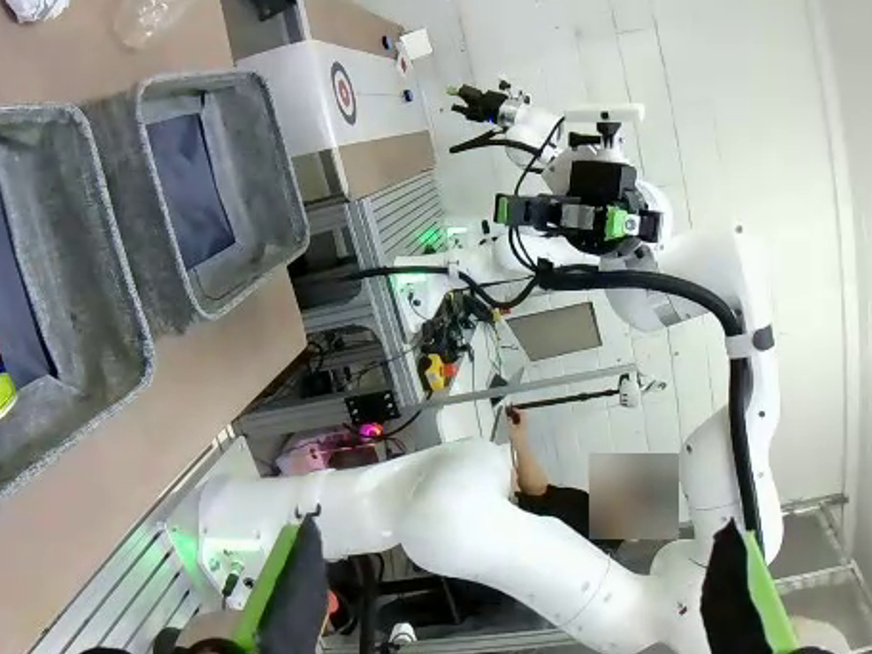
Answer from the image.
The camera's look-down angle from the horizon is 14 degrees.
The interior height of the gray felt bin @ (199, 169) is 82 millimeters.
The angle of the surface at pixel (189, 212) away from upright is 89 degrees.
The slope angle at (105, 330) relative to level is 89 degrees.
